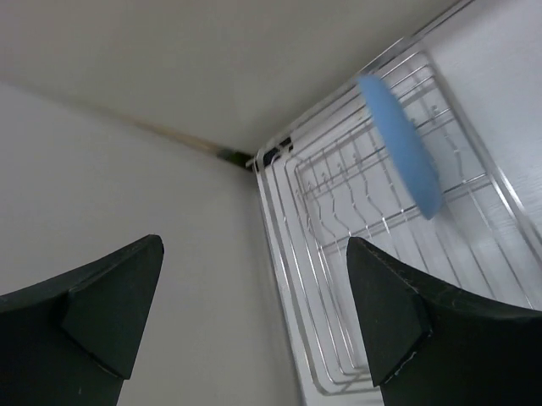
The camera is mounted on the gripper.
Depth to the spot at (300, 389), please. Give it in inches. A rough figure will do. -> The spot at (300, 389) sits about 24 inches away.
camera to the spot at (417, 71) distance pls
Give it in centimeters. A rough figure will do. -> Approximately 53 centimeters.
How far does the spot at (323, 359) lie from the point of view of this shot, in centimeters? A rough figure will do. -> Estimated at 56 centimeters.
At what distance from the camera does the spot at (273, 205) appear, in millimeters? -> Around 706 millimeters.
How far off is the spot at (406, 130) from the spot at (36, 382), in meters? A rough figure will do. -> The distance is about 0.35 meters.
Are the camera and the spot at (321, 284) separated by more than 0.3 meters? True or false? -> True
